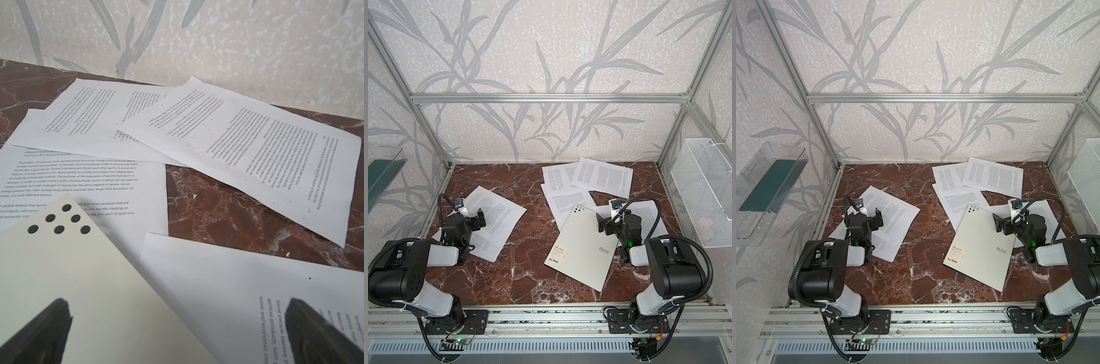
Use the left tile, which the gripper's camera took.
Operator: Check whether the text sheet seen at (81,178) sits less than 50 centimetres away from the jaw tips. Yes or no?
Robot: yes
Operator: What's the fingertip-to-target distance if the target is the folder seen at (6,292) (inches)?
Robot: 5.8 inches
